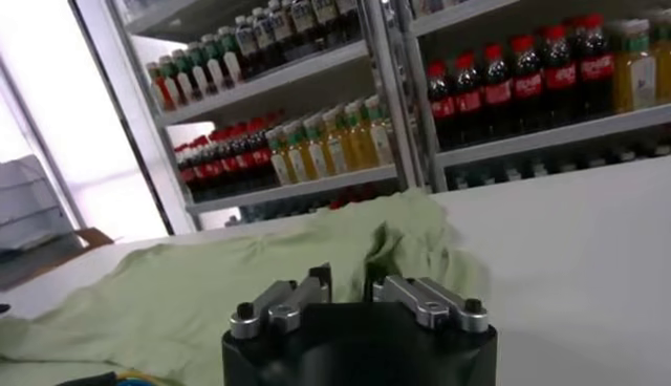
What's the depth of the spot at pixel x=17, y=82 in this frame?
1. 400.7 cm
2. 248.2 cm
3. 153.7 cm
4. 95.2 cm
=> 2. 248.2 cm
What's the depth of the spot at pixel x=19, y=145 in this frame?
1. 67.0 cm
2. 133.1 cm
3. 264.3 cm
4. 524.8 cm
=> 3. 264.3 cm
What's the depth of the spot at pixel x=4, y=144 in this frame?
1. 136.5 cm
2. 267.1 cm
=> 2. 267.1 cm
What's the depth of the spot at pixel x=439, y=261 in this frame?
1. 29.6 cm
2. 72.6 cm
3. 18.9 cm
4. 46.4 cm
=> 1. 29.6 cm
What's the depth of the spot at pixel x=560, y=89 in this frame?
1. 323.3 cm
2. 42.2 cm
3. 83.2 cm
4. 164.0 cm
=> 3. 83.2 cm
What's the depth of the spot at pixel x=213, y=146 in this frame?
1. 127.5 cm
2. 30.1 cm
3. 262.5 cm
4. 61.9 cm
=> 1. 127.5 cm
